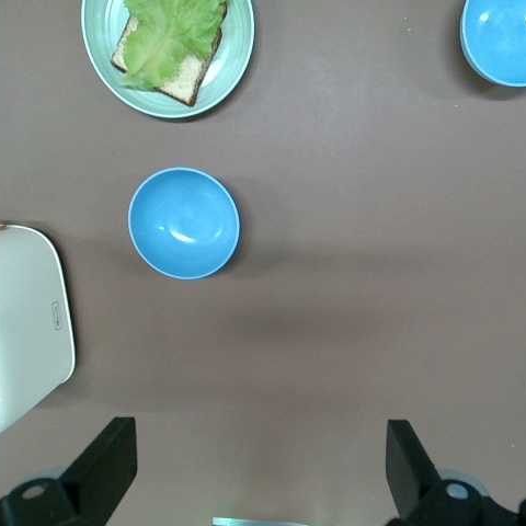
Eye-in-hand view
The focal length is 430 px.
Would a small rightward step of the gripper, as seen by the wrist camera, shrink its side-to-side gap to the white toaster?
no

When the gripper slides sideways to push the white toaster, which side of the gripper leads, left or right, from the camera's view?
left

